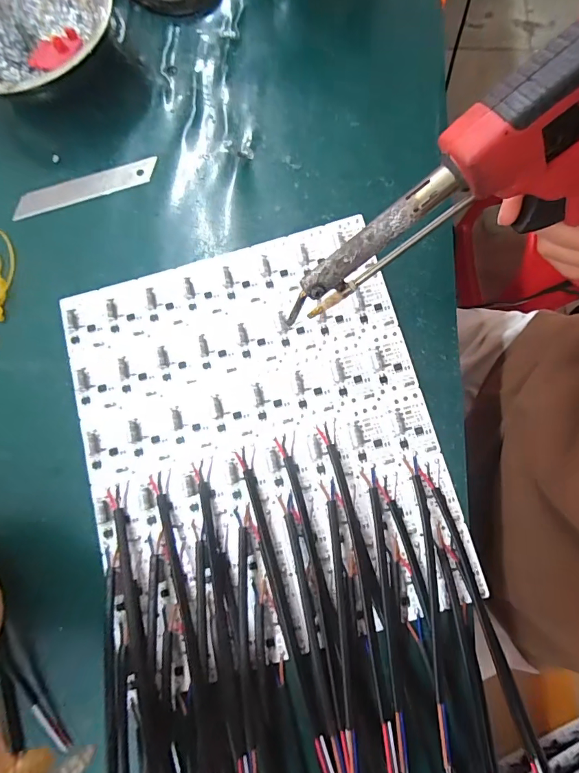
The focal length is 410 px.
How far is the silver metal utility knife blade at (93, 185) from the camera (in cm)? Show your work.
Opposite edges: (15, 208), (154, 168)
Actual span ~ 10.1 cm
Apparent span = sqrt((154 - 15)**2 + (208 - 168)**2) = 145 px
Distance from the camera = focal length * actual span / apparent span = 410 * 10.1 / 145 = 28.6 cm
